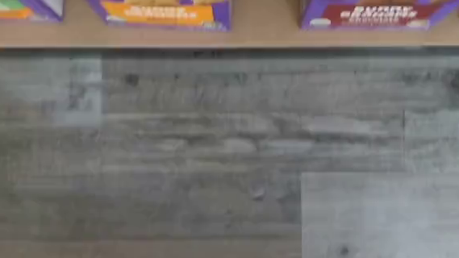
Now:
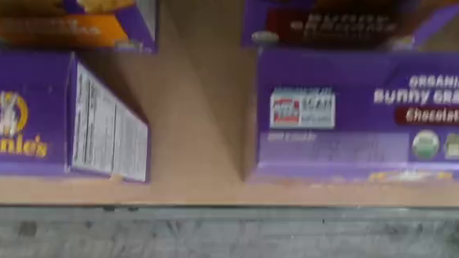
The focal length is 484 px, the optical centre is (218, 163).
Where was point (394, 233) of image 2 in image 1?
[409, 80]
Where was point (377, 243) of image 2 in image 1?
[395, 88]
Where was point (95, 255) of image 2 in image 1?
[182, 99]
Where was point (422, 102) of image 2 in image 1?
out of view
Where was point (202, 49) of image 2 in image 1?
out of view
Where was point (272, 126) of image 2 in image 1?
out of view
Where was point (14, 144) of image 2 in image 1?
out of view
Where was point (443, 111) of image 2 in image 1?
out of view
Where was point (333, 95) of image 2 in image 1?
out of view
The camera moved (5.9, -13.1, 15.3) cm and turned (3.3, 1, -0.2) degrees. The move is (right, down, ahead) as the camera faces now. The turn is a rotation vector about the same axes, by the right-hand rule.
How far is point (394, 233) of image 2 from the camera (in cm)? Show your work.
Match in image 1: (409, 80)
Lens distortion: small
With the camera's turn undone = (409, 80) rotated by (-3.3, -1, 0.2) degrees = (398, 110)
Parallax in y = 110 - 233 = -123 px
Pixels from centre = 110 - 163 = -53 px
Depth = (focal length × move down - pixels from centre × move ahead) / parallax = (484 × (-13.1) - (-53) × 15.3) / (-123) = (-6340.4 - (-810.9)) / (-123) = -5529.5 / (-123) = 45.0 cm
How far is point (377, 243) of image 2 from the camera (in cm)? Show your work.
Match in image 1: (395, 88)
Lens distortion: small
With the camera's turn undone = (395, 88) rotated by (-3.3, -1, 0.2) degrees = (384, 117)
Parallax in y = 117 - 243 = -126 px
Pixels from centre = 117 - 163 = -46 px
Depth = (focal length × move down - pixels from centre × move ahead) / parallax = (484 × (-13.1) - (-46) × 15.3) / (-126) = (-6340.4 - (-703.8)) / (-126) = -5636.6 / (-126) = 44.7 cm
